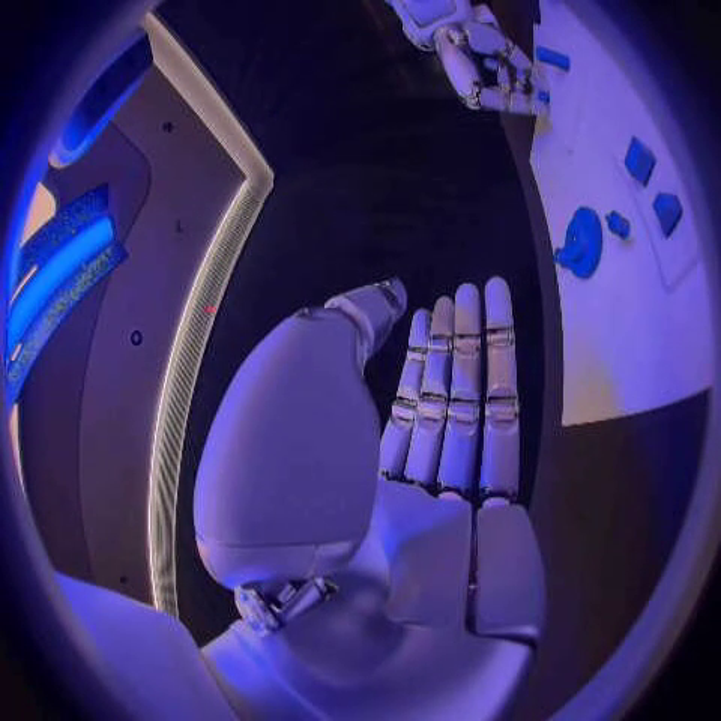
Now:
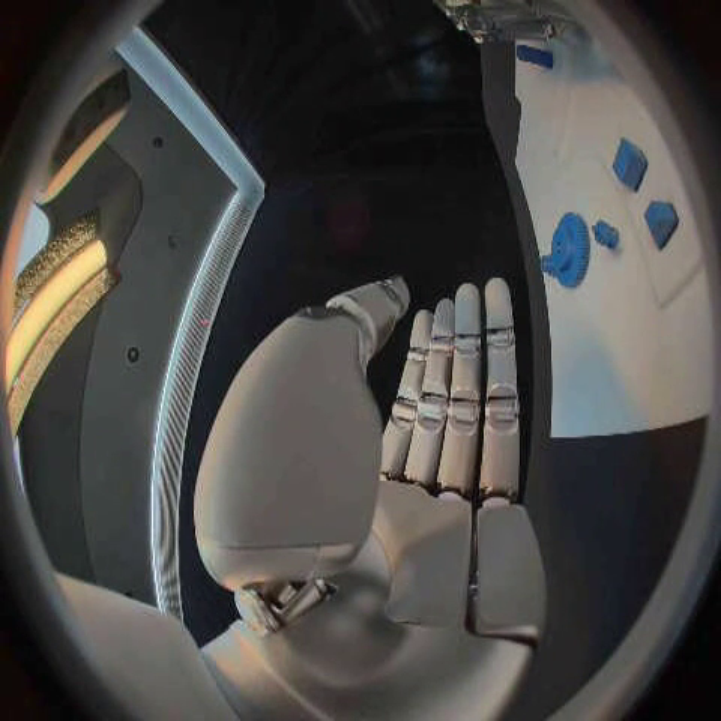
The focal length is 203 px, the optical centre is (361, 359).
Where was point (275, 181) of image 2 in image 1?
[284, 171]
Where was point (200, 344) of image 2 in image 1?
[203, 333]
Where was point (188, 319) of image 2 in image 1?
[192, 305]
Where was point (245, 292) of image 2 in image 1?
[251, 280]
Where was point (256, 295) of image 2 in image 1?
[262, 283]
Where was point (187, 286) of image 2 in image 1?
[192, 272]
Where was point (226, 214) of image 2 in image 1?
[233, 202]
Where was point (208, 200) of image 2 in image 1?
[216, 188]
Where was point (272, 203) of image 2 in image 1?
[281, 194]
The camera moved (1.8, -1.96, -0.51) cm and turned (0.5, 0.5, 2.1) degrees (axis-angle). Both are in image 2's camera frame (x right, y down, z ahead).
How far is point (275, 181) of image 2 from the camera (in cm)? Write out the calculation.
Match in image 1: (284, 171)
Lens distortion: too large to triangulate
Estimated depth ~ 136.5 cm
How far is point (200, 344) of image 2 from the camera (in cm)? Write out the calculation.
Match in image 1: (203, 333)
Lens distortion: too large to triangulate
Estimated depth ~ 109.0 cm
